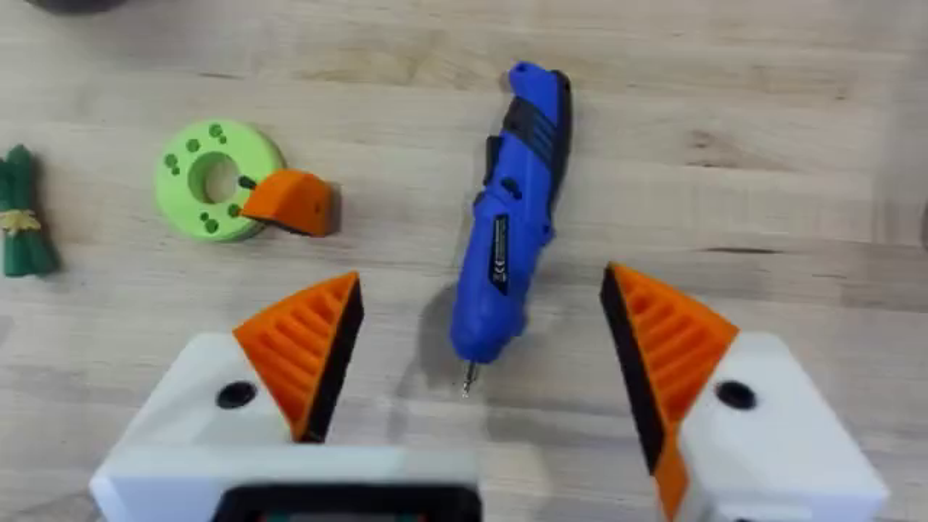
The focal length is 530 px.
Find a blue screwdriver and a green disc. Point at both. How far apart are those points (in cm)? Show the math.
Blue screwdriver: at (529, 147), depth ≈ 34.9 cm
Green disc: at (218, 139), depth ≈ 37.9 cm
Difference across the image ≈ 22.0 cm
Depth difference = 37.9 - 34.9 = 3.0 cm
Straight-line distance = sqrt(difference across the image^2 + depth difference^2) = sqrt(22.0^2 + 3.0^2) = 22.2 cm
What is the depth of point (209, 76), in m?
0.405
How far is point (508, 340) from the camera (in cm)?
34.3
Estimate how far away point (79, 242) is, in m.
0.398
